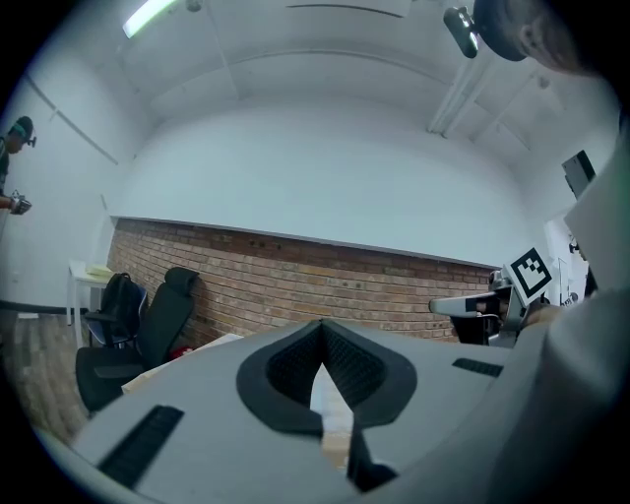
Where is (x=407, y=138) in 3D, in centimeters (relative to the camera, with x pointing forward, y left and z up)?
(104.0, -82.5, 102.5)

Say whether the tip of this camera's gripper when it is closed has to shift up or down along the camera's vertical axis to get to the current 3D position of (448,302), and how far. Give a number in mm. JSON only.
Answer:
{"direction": "down", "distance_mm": 29}

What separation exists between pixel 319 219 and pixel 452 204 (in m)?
1.044

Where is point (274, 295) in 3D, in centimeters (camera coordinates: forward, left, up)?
(88.1, 26.2, -28.1)

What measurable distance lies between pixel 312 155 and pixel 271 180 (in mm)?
354

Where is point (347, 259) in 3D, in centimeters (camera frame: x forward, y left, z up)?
(93.3, -20.1, -5.6)

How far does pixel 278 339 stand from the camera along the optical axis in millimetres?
78

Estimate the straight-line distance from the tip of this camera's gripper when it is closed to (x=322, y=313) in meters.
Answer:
0.814

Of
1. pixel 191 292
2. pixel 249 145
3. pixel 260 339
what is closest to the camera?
pixel 260 339

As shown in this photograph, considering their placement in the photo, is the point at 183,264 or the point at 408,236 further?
the point at 183,264

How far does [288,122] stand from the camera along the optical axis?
105.9 centimetres

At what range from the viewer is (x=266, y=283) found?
0.900m

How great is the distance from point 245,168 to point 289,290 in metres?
0.911

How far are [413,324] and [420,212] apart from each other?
0.749m

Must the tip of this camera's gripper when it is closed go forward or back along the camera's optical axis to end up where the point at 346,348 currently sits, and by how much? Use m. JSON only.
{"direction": "back", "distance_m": 0.032}

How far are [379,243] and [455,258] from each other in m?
0.580

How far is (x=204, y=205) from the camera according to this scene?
879 mm

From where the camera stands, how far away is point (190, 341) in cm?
78.8

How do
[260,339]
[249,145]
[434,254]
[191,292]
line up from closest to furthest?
[260,339], [434,254], [191,292], [249,145]

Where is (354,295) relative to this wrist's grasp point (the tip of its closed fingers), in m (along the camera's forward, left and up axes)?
(0.769, -0.229, -0.226)

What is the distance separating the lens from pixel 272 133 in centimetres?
102.6

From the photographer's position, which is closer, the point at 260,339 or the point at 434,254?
the point at 260,339

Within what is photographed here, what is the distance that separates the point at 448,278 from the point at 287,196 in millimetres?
1283

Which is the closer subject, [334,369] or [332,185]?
[334,369]

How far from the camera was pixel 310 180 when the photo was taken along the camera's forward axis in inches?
35.61

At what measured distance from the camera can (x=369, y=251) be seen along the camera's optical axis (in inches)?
37.15

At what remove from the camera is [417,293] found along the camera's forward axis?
0.871 meters
